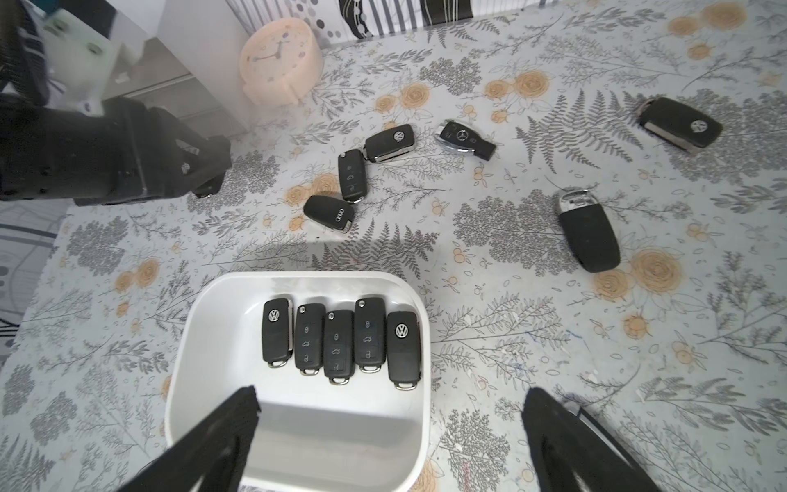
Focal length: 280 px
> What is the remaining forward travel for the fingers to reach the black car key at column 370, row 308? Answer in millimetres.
~171 mm
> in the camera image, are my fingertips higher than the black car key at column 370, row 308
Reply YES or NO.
NO
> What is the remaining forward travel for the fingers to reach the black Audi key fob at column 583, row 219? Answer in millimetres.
~194 mm
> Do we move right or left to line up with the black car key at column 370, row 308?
Left
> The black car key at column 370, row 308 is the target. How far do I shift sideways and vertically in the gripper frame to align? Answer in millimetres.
Left 22 mm; down 97 mm
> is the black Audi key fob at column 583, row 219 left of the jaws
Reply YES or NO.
NO
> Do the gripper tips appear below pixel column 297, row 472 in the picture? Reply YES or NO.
NO
